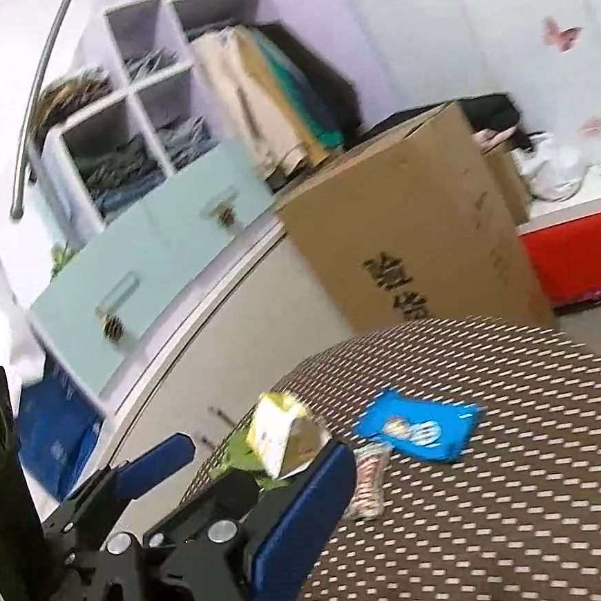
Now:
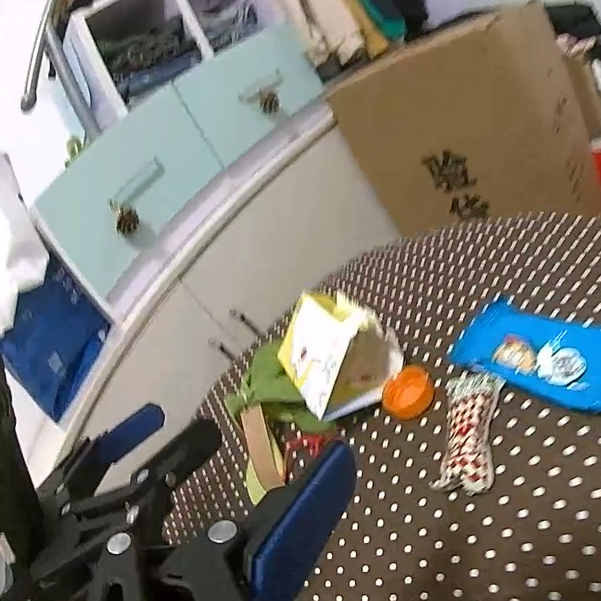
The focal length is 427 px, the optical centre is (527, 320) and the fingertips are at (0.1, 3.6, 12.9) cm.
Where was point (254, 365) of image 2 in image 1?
[230, 446]
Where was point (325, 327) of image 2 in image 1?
[275, 416]
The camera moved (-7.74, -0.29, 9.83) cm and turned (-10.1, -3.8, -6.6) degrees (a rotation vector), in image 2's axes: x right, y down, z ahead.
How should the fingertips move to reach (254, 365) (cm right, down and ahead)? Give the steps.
Same point in image 1: (230, 446)
Lens distortion: too large to triangulate
Depth by eye ≈ 27.0 cm
Right of the camera ≈ -20.4 cm
Down from the camera ≈ 3.3 cm
From the fingertips = (right, down, depth) - fingertips = (-20.4, 3.3, 27.0) - (0.1, 3.6, 12.9) = (-20.5, -0.3, 14.1) cm
Between the fingers? no
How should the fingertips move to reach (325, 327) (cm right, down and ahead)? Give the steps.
Same point in image 1: (275, 416)
Lens distortion: too large to triangulate
Depth by eye ≈ 24.2 cm
Right of the camera ≈ -12.5 cm
Down from the camera ≈ 0.4 cm
From the fingertips = (right, down, depth) - fingertips = (-12.5, 0.4, 24.2) - (0.1, 3.6, 12.9) = (-12.6, -3.2, 11.3) cm
Between the fingers? no
